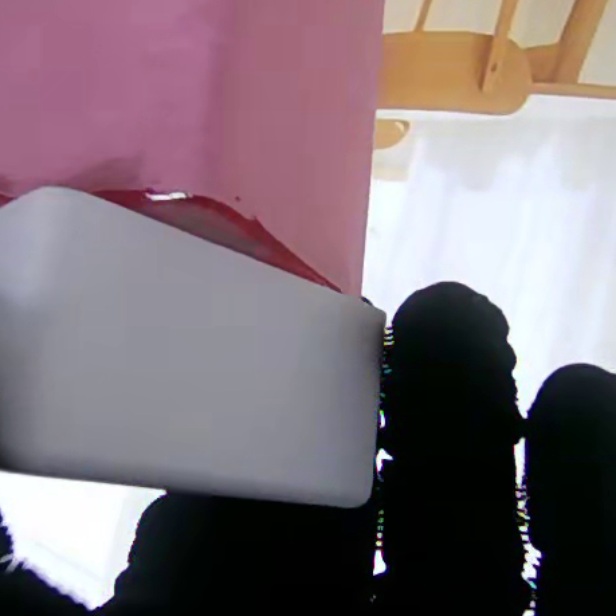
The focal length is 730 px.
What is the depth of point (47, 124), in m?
0.09
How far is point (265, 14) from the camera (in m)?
0.10
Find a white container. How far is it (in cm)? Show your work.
Location: (145, 365)
Edge pixels: (120, 482), (148, 218)
Size in the image = √((148 - 120)² + (482 - 218)²) = 265 px
Real size ≈ 2.8 cm
Depth = focal length × real size / size in the image = 730 × 2.8 / 265 = 7.7 cm
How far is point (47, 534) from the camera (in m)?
0.60
